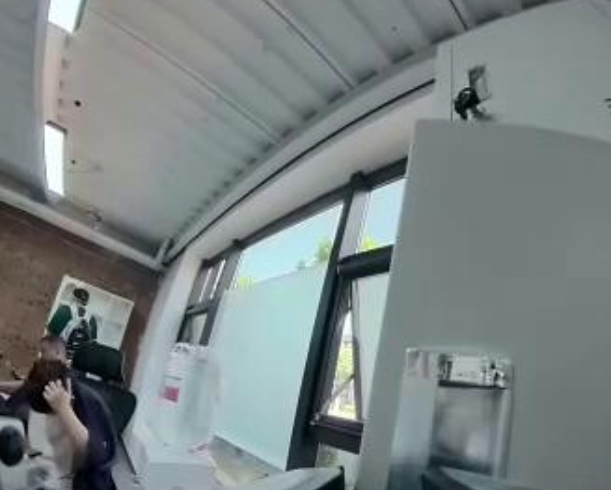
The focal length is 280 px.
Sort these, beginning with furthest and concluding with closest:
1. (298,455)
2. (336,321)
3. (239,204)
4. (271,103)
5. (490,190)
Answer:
(239,204) > (271,103) > (336,321) > (298,455) > (490,190)

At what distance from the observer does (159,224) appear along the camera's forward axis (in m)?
3.756

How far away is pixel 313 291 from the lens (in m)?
1.671

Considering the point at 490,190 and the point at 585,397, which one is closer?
the point at 585,397

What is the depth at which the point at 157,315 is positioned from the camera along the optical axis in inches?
137.78

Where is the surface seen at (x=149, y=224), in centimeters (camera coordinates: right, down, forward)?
(-205.2, -34.1, 380.6)

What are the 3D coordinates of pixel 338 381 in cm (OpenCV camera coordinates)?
(13.5, 64.0, 123.2)

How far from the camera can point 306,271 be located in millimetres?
1841

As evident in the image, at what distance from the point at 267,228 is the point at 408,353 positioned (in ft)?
8.443

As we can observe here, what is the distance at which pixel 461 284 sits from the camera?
0.105 m

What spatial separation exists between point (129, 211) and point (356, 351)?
3.530m

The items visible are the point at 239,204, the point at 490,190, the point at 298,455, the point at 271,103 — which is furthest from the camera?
the point at 239,204

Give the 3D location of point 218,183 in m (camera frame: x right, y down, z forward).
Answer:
(-0.813, -0.587, 2.804)

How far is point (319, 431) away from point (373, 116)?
160.3 centimetres

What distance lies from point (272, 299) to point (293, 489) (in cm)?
197.6

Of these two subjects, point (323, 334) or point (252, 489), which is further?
point (323, 334)

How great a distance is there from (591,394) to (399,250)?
105 millimetres

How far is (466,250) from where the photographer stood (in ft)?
0.363

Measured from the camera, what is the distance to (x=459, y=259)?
0.110m

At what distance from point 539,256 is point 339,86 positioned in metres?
1.872

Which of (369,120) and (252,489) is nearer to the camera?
(252,489)

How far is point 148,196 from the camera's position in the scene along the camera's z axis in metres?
3.244

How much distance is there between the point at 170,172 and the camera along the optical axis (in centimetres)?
281.3
